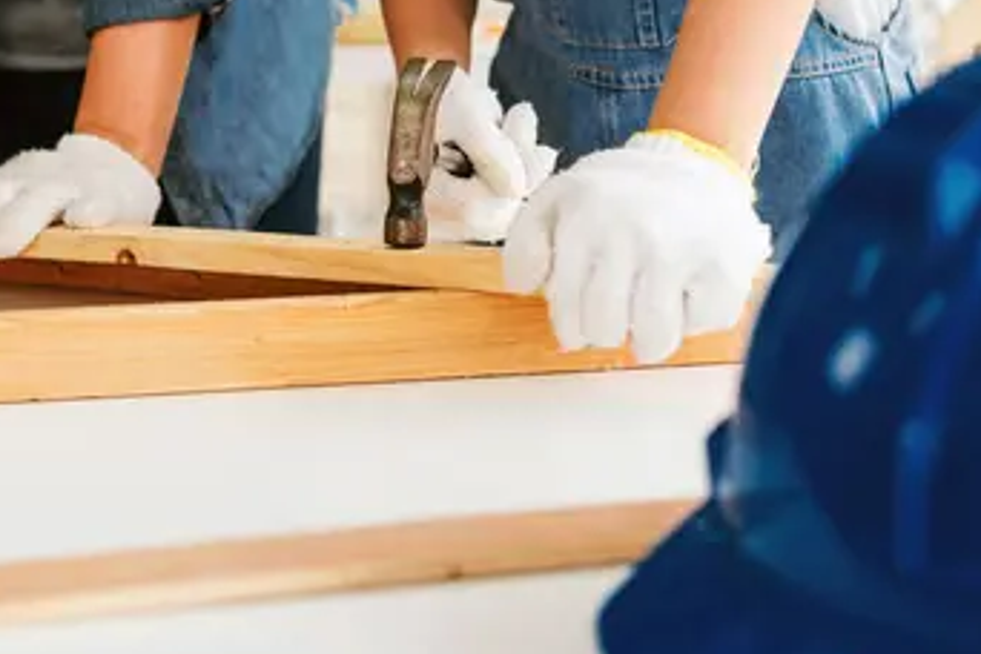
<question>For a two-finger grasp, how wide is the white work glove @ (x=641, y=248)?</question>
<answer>Edge to edge, the white work glove @ (x=641, y=248) spans 10 cm.</answer>
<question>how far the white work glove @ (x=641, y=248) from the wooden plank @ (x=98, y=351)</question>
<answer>The actual distance between the white work glove @ (x=641, y=248) and the wooden plank @ (x=98, y=351) is close to 27 cm.</answer>
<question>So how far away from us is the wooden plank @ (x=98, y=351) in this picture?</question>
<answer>The wooden plank @ (x=98, y=351) is at a depth of 125 cm.</answer>
